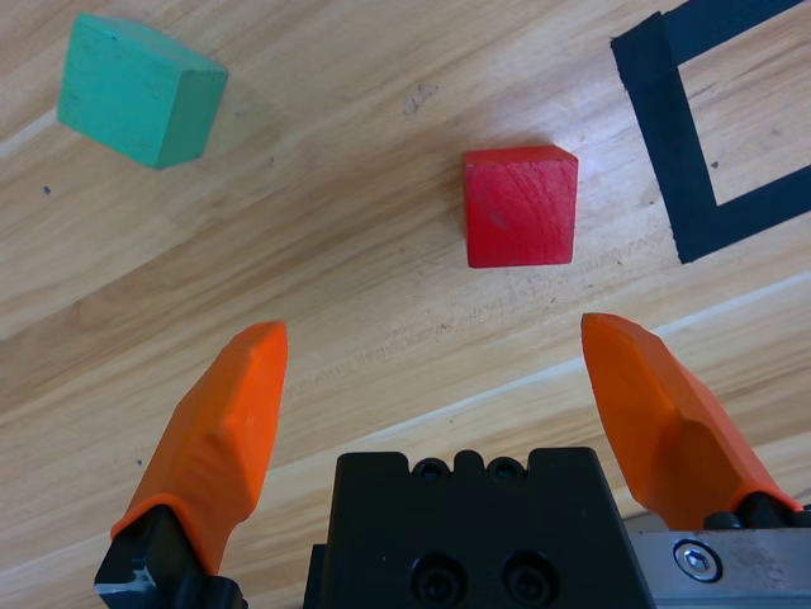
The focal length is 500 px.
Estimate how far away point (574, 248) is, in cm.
23.0
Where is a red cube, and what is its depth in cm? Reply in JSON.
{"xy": [518, 206], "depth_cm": 18.4}
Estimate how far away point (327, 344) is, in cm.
26.3
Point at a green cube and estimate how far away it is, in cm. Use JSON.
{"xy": [136, 89], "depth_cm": 17.9}
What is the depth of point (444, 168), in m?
0.221
